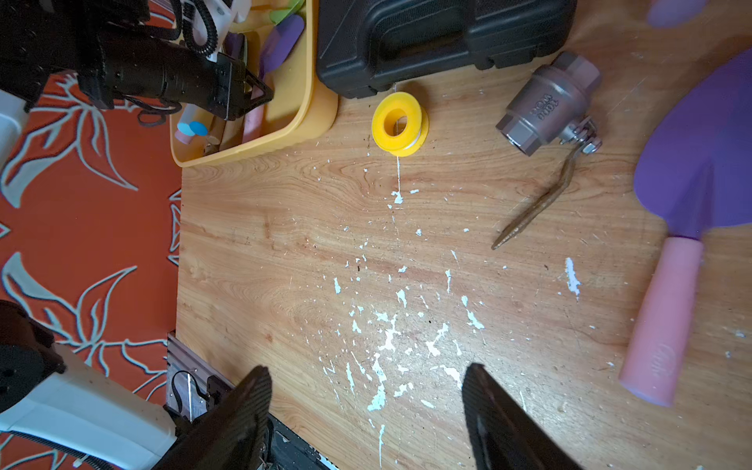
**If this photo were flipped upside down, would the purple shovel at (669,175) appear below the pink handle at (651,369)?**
yes

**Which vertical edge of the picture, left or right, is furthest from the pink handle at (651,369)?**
left

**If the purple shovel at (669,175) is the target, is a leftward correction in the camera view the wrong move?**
yes

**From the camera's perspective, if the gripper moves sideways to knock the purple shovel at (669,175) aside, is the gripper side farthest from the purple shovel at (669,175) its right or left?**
left

